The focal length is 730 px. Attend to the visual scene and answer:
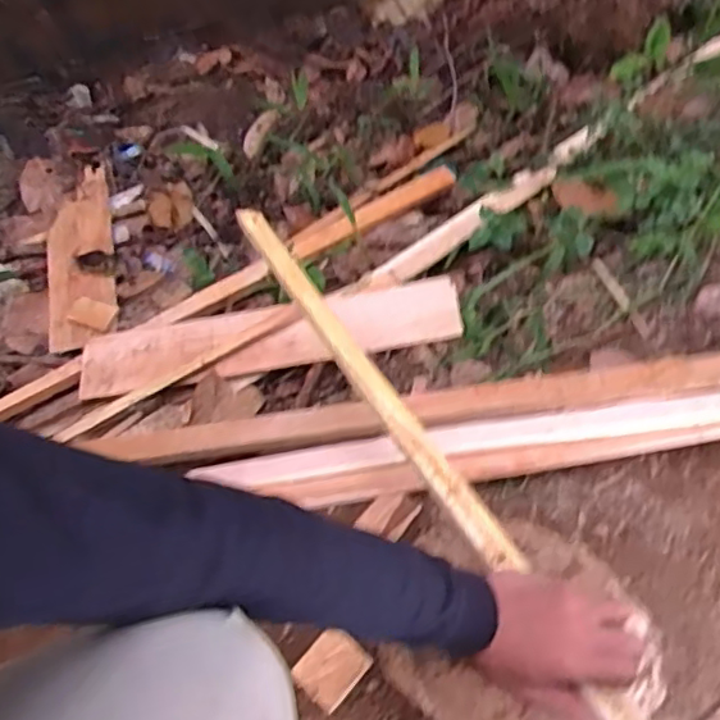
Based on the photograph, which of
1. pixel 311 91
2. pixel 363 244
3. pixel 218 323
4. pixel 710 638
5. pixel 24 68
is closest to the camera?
pixel 710 638

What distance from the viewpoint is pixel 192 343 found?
1.067m

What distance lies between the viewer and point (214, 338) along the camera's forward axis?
3.496 feet

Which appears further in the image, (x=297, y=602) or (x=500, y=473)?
(x=500, y=473)

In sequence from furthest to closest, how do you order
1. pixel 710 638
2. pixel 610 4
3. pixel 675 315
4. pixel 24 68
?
1. pixel 24 68
2. pixel 610 4
3. pixel 675 315
4. pixel 710 638

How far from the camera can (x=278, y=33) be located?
72.58 inches

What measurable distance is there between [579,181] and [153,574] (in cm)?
93.5

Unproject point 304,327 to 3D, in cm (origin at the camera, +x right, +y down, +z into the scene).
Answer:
(-8.0, -4.7, 105.0)

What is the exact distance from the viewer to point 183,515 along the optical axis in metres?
0.364

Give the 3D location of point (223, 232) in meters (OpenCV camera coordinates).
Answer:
(-0.240, -0.224, 1.283)

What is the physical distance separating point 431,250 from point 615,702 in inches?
28.70

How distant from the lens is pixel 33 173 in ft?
4.165

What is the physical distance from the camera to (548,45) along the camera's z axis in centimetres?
144.1

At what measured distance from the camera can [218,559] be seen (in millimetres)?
376

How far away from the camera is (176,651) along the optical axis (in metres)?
0.365

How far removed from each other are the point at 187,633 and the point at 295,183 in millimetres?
1069

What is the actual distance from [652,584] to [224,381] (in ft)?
1.982

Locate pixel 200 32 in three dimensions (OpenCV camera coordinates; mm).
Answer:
(-407, -836, 1861)

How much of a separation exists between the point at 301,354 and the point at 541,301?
1.111 feet

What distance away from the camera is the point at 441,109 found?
147.0 cm

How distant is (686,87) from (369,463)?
0.716m

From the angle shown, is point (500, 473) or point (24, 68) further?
point (24, 68)

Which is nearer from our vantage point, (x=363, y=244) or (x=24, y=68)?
(x=363, y=244)
